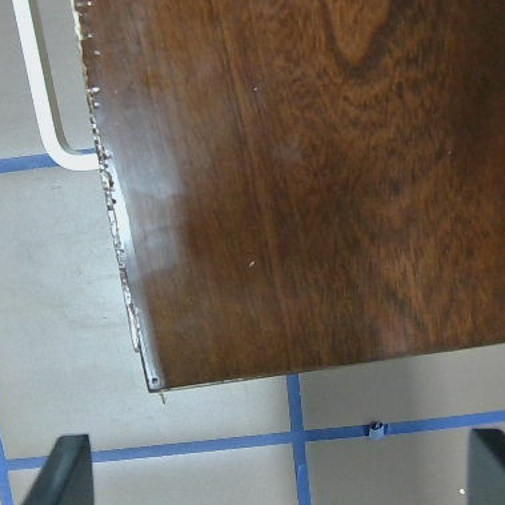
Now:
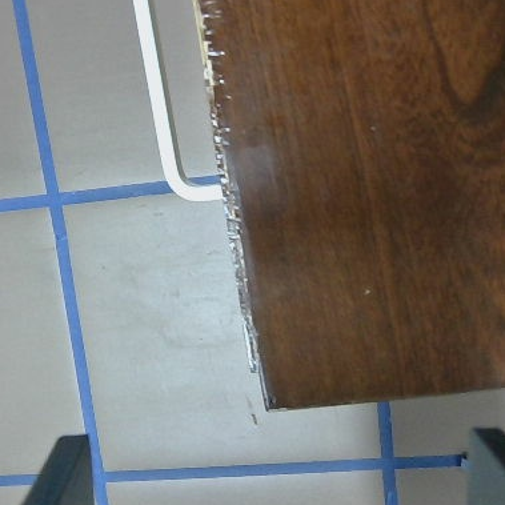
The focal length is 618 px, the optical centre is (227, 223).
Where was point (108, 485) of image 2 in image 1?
[10, 474]
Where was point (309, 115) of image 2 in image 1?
[187, 73]
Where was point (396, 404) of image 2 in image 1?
[305, 377]
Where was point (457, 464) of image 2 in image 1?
[365, 434]
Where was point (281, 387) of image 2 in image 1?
[164, 366]
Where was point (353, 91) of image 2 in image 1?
[234, 48]
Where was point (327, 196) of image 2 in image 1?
[208, 162]
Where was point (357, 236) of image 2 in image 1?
[241, 204]
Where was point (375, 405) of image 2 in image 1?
[280, 379]
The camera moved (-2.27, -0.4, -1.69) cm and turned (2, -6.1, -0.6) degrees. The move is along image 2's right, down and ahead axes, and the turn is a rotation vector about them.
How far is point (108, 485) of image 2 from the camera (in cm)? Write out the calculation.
Same point in image 1: (10, 474)
Lens distortion: small
With the camera's turn undone = (10, 474) rotated by (-2, 6.1, 0.6) degrees = (76, 489)
Shift in x = 76 − 108 = -32 px
Pixels from centre = 76 − 227 = -151 px
Depth = (focal length × move right − pixels from centre × move ahead) / shift = (618 × (-2.27) − (-151) × (-1.69)) / (-32) = (-1402.86 − 255.19) / (-32) = -1658.05 / (-32) = 51.8 cm
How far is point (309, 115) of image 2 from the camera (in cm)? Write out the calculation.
Same point in image 1: (187, 73)
Lens distortion: small
With the camera's turn undone = (187, 73) rotated by (-2, 6.1, 0.6) degrees = (254, 96)
Shift in x = 254 − 309 = -55 px
Pixels from centre = 254 − 227 = 27 px
Depth = (focal length × move right − pixels from centre × move ahead) / shift = (618 × (-2.27) − 27 × (-1.69)) / (-55) = (-1402.86 − (-45.63)) / (-55) = -1357.23 / (-55) = 24.7 cm
